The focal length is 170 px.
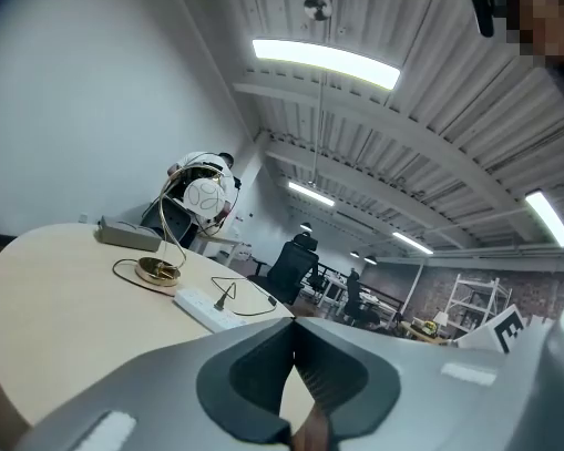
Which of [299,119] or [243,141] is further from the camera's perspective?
[243,141]

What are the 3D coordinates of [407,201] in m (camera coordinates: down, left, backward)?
(-0.493, -2.308, -2.639)

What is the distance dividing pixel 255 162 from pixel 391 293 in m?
4.866

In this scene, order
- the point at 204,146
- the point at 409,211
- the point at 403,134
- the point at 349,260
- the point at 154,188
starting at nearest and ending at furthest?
the point at 403,134
the point at 154,188
the point at 204,146
the point at 409,211
the point at 349,260

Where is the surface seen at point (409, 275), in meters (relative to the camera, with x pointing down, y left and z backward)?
(1.416, -3.700, -3.970)

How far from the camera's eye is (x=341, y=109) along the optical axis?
155.4 centimetres

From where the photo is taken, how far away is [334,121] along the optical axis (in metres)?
2.115

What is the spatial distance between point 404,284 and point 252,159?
5.098 metres

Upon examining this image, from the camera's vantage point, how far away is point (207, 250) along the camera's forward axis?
2898 mm

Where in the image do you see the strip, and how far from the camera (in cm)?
(209,304), 41.2 cm

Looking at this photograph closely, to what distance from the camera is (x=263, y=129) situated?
10.226 ft

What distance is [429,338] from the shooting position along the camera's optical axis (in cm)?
124.6

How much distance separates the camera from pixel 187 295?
0.396m

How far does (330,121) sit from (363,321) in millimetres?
3265

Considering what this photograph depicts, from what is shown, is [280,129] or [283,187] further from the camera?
[283,187]

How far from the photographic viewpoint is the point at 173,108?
1472 millimetres

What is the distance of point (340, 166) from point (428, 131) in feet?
5.466

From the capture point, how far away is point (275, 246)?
180.15 inches
